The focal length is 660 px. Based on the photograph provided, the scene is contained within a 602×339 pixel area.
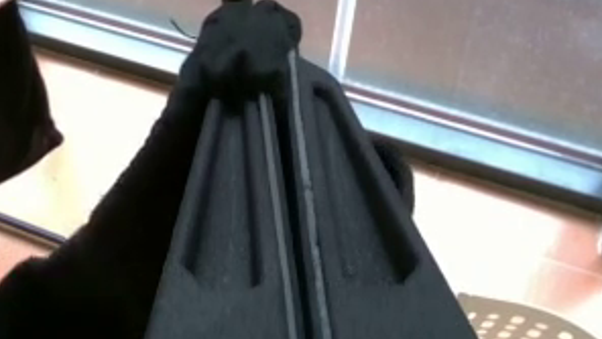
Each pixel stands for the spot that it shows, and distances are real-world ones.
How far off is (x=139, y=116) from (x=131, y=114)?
1.9 centimetres

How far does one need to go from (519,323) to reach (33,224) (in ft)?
3.03

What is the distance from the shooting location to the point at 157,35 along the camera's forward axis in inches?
58.21

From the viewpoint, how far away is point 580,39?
110.3 cm

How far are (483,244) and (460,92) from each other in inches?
11.78

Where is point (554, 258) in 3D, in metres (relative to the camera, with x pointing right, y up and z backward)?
(0.471, -0.166, -1.310)

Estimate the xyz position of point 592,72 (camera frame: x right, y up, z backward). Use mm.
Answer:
(490, 167, -1155)

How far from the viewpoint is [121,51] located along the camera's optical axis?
1.45 meters

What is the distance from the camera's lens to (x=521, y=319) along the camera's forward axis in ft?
3.11

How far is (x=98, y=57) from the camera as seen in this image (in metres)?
1.46

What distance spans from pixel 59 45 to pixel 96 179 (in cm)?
36.1

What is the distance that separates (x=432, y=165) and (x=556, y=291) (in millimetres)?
321

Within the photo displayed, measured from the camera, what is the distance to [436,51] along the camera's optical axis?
49.72 inches

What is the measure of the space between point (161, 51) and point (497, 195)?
2.557ft

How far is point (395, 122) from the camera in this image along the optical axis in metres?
1.39

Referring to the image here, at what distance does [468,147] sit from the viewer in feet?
4.42

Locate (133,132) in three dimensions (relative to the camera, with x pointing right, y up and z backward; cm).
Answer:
(-36.6, 7.8, -139.5)

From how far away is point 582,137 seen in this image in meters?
1.31
